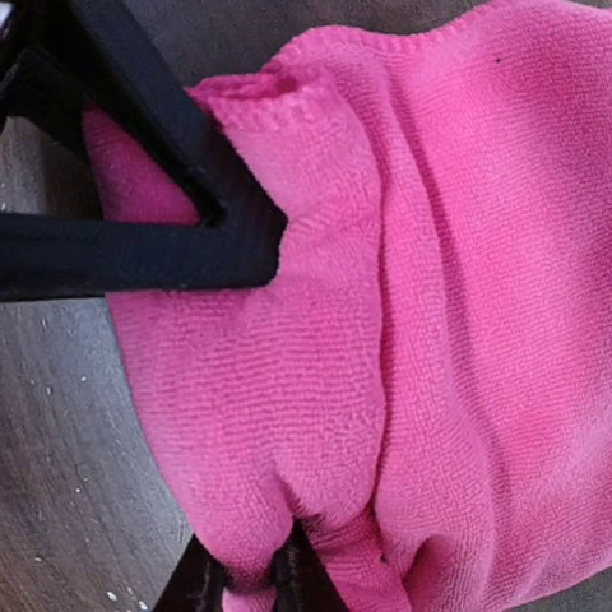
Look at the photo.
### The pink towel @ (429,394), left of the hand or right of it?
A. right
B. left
A.

